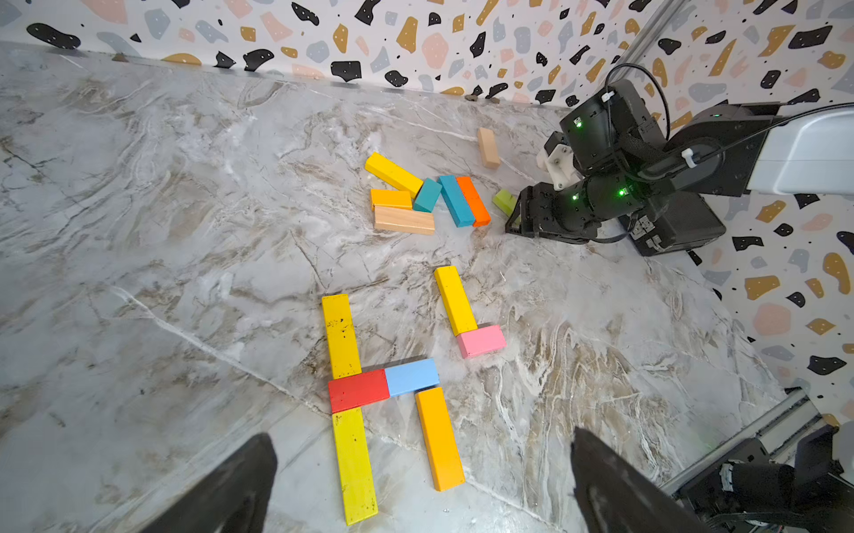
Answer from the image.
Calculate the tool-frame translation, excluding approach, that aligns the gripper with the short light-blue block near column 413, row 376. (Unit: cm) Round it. left 1, down 16
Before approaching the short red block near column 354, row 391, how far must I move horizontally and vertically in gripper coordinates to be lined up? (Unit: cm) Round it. left 7, down 15
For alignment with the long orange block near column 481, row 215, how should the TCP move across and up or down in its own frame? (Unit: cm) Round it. right 10, down 5
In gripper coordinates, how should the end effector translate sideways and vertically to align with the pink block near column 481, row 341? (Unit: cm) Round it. right 8, down 15
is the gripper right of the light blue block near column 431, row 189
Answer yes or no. No
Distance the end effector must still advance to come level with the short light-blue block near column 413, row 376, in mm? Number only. 190
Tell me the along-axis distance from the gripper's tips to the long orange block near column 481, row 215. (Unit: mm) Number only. 411
